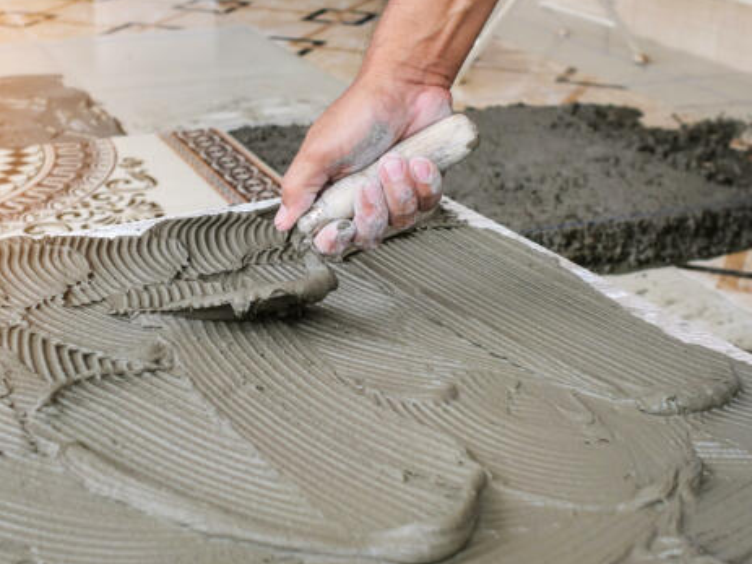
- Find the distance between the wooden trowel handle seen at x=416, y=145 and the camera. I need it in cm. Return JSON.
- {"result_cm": 99}
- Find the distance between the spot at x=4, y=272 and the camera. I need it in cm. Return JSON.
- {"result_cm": 108}
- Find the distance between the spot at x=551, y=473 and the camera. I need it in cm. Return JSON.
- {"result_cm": 87}
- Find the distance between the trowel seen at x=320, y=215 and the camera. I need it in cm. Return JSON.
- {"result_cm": 101}
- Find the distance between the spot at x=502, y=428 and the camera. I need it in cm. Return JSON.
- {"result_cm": 90}
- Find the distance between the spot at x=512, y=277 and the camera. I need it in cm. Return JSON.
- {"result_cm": 108}
